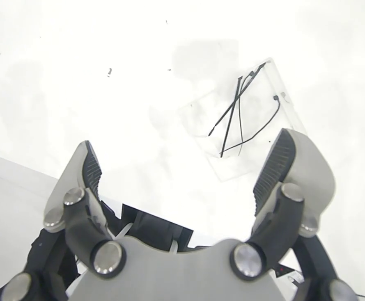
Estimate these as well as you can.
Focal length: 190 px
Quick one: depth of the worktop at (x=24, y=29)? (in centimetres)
21.2 cm

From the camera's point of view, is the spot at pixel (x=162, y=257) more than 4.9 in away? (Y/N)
N

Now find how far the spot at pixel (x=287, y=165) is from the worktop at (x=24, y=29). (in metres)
0.323 m

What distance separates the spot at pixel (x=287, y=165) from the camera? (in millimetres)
88 mm

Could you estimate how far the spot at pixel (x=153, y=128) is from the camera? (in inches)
9.3 in

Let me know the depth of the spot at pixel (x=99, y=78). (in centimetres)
22.1 cm

